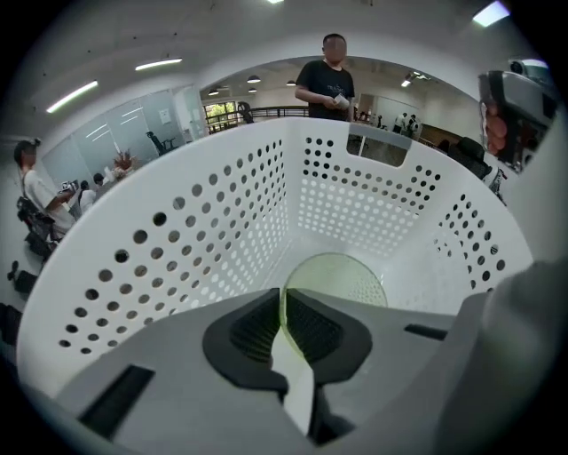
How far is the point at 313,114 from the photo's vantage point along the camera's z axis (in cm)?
90.7

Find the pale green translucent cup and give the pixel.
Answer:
[342, 277]
